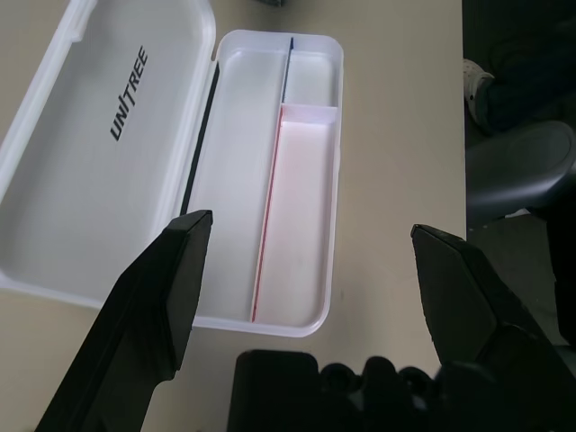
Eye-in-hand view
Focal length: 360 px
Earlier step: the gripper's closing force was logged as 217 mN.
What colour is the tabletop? The tabletop is beige.
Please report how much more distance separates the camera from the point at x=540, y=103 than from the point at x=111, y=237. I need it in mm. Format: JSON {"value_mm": 677}
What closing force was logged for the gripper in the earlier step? 217 mN
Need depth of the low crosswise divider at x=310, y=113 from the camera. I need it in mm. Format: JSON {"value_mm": 227}
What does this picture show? An open white plastic case with divided compartments lies on a tabletop, seen between the dark jaws of a gripper.
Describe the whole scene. An open, empty-looking white case sits on a beige table, with its lid folded out to the left and its compartments on the right. Black gripper jaws reach in from the lower left and lower right. Beyond the table's right edge there is a dark area with a grey rounded object and part of a shoe.
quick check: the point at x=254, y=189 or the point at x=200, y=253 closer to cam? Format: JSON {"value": "point at x=200, y=253"}
